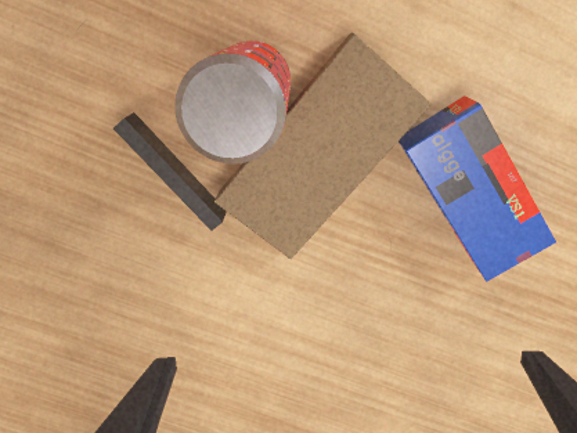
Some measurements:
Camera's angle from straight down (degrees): 21
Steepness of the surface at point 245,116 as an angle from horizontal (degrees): 0
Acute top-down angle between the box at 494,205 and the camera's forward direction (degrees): 38
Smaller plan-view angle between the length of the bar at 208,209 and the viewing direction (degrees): 44
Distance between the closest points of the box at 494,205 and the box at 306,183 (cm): 0.5
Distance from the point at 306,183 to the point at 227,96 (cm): 13.6
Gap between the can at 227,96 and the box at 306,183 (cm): 0.5
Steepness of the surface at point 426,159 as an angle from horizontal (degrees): 0
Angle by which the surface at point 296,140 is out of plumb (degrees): 90
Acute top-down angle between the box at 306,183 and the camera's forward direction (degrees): 36
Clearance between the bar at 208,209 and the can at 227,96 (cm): 5.4
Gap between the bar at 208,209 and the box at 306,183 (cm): 0.7
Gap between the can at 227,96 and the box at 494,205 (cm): 8.5
